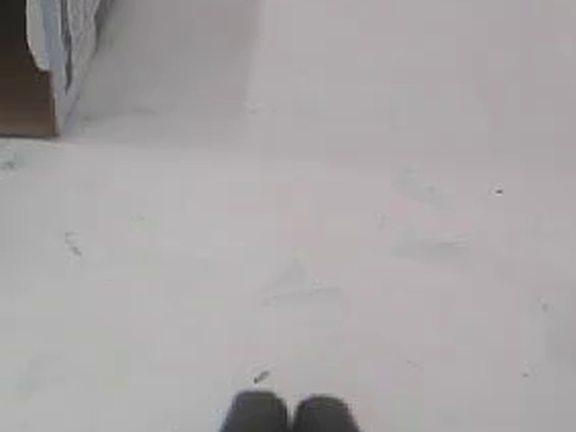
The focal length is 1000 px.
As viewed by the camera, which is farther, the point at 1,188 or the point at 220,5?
the point at 220,5

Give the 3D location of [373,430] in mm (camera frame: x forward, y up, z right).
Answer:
(342, -73, 29)

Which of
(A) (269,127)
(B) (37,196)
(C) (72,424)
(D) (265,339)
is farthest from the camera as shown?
(A) (269,127)

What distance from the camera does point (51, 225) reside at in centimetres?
42.4

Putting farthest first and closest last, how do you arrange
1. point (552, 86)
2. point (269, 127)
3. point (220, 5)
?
point (220, 5) → point (552, 86) → point (269, 127)

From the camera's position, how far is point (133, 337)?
372 millimetres

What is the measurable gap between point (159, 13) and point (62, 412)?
0.323 meters

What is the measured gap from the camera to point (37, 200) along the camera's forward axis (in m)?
0.438

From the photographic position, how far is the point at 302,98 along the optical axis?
527 millimetres

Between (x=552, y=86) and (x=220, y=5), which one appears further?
(x=220, y=5)

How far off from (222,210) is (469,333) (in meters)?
0.122

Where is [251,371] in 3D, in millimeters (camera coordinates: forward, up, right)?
(361, -56, -13)

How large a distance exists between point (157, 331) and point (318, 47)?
255 millimetres

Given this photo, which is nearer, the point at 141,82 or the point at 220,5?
the point at 141,82

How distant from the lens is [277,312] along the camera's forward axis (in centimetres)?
38.8

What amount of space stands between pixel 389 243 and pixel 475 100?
0.143 metres

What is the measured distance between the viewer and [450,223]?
17.46 inches

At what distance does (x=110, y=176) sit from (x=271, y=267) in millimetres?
96

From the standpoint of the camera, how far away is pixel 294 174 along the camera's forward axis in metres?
0.467

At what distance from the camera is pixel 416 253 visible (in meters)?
0.424

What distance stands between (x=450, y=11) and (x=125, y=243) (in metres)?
0.308

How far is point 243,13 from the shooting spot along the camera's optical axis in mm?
609

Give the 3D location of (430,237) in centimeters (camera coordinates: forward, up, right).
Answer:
(43.4, -0.9, 6.2)
